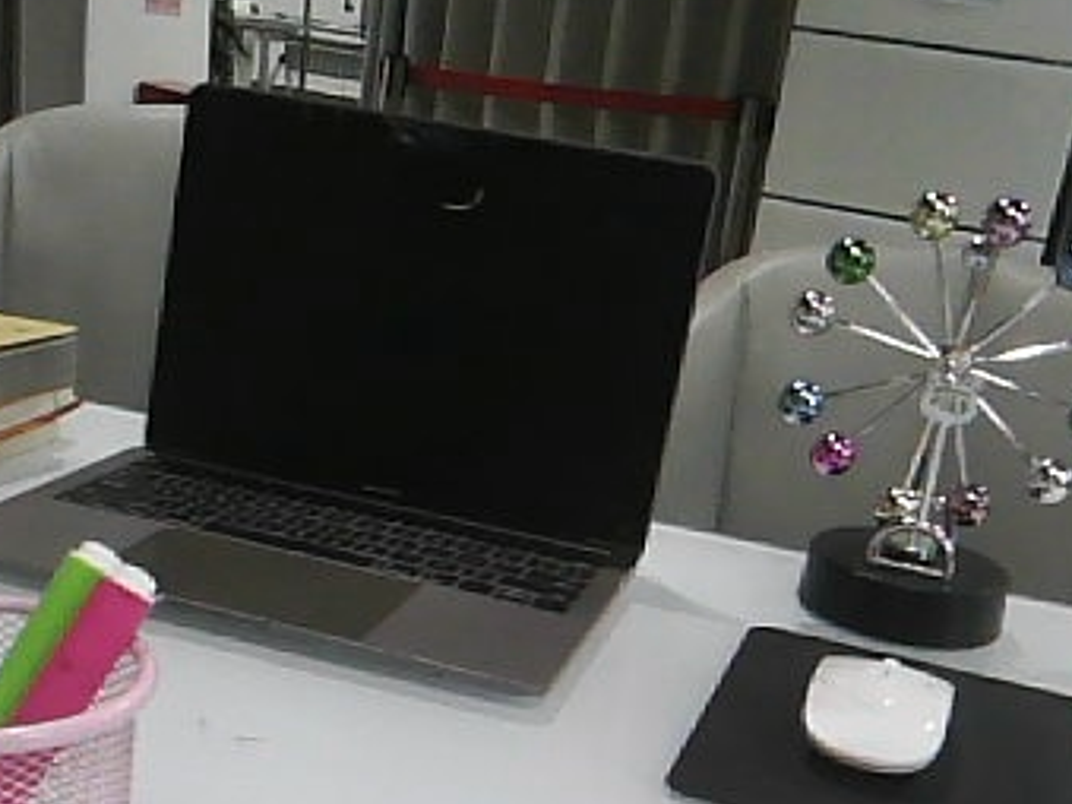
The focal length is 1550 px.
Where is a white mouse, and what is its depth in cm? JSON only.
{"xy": [877, 713], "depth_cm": 63.8}
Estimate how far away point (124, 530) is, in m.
0.763
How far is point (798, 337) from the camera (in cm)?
106.6
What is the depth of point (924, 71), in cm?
306.7
